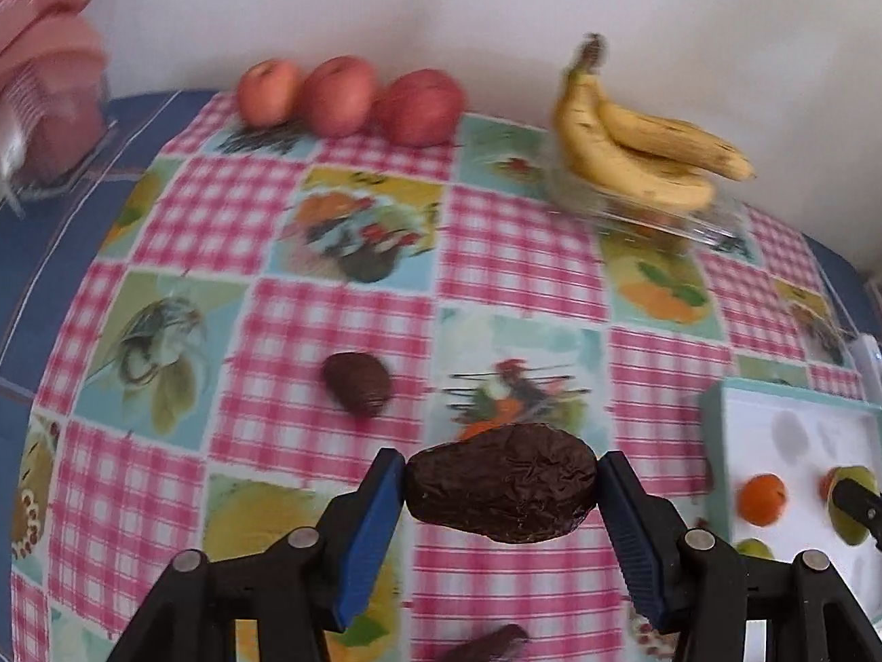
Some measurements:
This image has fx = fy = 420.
How big is the dark brown fruit at 517,483 along its longest side, in m? -> 0.053
What's the camera depth reading for the orange at 762,498, in m? -> 0.234
How far away does the dark brown fruit at 517,483 sit from the point where this was shot, in m? -> 0.106
